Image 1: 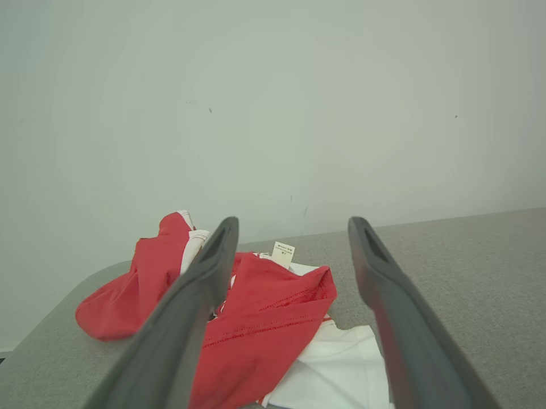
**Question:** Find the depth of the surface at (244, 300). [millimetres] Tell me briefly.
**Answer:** Depth: 250 millimetres.

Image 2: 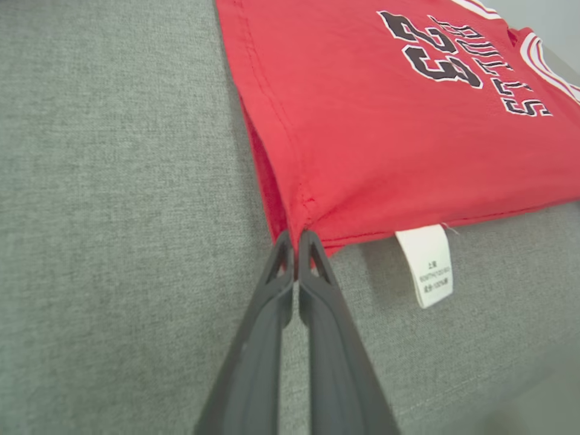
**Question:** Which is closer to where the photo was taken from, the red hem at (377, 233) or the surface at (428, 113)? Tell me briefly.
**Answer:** The red hem at (377, 233) is closer.

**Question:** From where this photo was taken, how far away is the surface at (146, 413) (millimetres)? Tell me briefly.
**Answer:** It's roughly 86 millimetres from the lens.

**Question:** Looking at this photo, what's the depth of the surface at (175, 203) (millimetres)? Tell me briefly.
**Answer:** I'd say 116 millimetres.

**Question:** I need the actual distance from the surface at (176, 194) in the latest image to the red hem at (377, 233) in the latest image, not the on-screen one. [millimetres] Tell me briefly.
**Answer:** Somewhere around 89 millimetres.

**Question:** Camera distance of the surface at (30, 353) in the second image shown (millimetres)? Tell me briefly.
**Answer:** Estimated at 83 millimetres.

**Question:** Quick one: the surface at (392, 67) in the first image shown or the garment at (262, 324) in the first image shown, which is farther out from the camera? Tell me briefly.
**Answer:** The surface at (392, 67) in the first image shown is further.

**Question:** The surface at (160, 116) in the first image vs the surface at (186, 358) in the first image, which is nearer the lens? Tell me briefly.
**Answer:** That's the surface at (186, 358) in the first image.

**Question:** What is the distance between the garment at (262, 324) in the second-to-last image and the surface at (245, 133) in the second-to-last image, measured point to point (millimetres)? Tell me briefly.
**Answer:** Close to 428 millimetres.

